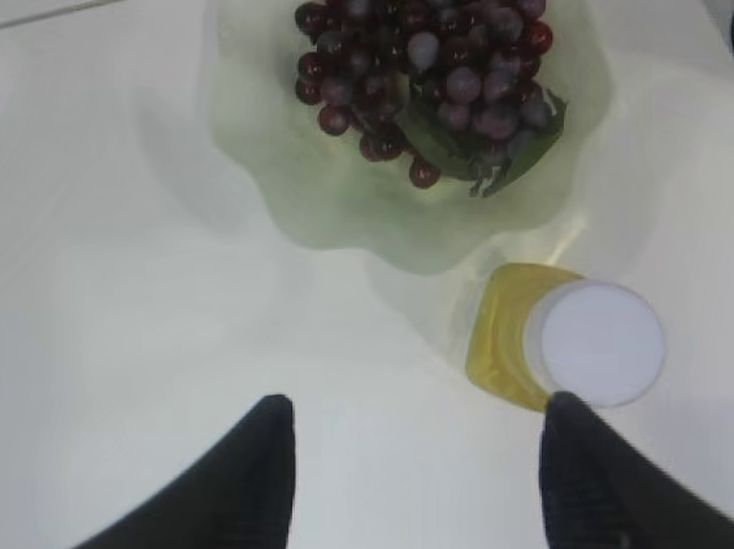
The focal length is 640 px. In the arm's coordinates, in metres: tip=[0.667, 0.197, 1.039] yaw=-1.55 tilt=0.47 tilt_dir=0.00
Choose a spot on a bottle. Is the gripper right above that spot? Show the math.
Bottle: at (554, 330)
Spot straight below the gripper: (405, 364)
Offset right in the picture ≈ 0.041 m
Offset up in the picture ≈ 0.021 m
Picture right, in the arm's axes = (cos(yaw), sin(yaw)) = (cos(-1.55), sin(-1.55)) = (0.021, -1.000)
Picture up, in the arm's axes = (-sin(yaw), cos(yaw)) = (1.000, 0.021)
Move = offset right × picture right + offset up × picture up = 0.041 × (0.021, -1.000) + 0.021 × (1.000, 0.021) = (0.022, -0.041) m
Target = tip + move = (0.667, 0.197) + (0.022, -0.041) = (0.689, 0.156) m
Length of the move = √(0.022² + (-0.041)²) = 0.047 m
Lined up (within 0.02 m)? 0.047 ≥ 0.02, so no
